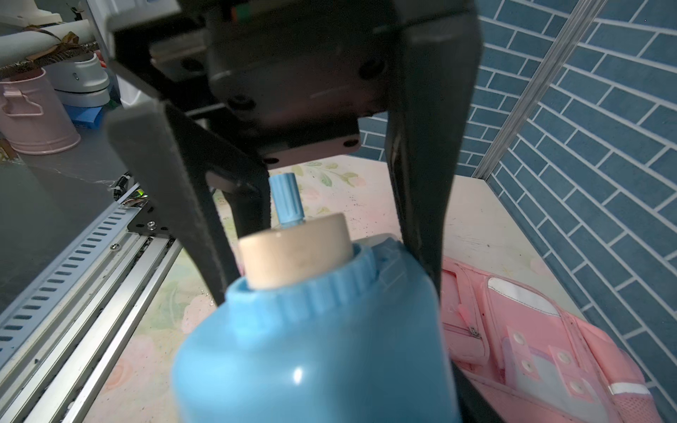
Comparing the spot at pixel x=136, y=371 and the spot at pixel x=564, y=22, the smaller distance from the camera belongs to the spot at pixel x=136, y=371.
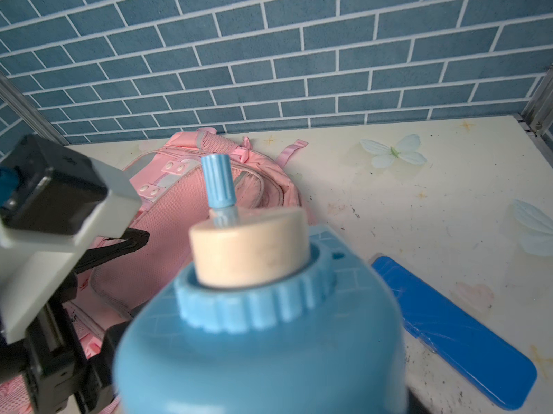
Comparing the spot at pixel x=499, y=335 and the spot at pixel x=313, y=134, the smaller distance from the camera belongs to the spot at pixel x=499, y=335.
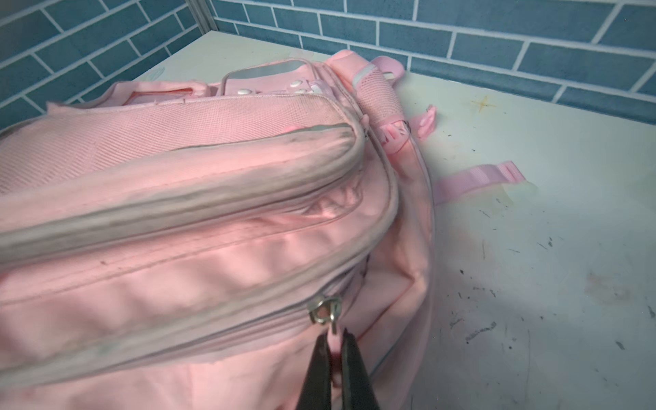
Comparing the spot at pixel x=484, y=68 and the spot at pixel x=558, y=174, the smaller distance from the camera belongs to the spot at pixel x=558, y=174.
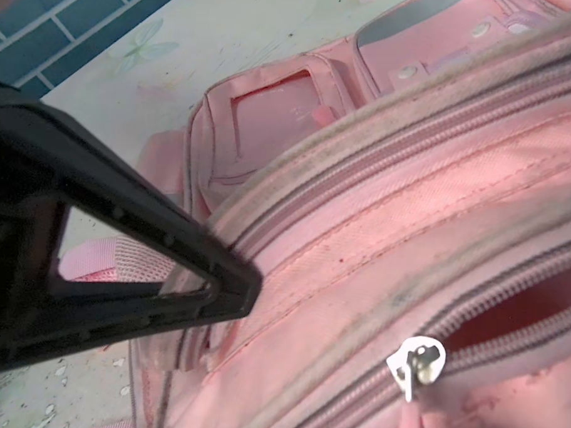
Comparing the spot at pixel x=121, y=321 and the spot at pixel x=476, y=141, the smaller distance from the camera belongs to the spot at pixel x=476, y=141.
